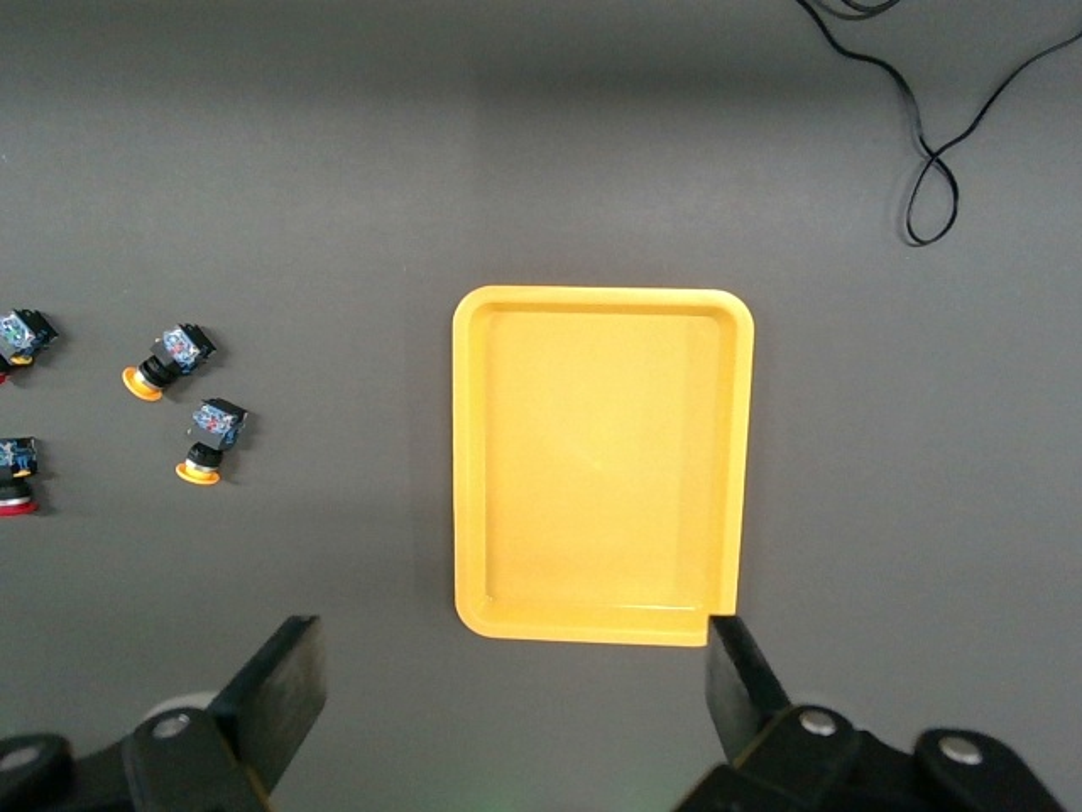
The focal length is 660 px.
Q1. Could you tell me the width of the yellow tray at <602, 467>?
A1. ~10.6 in

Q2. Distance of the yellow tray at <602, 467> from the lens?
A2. ~24.7 in

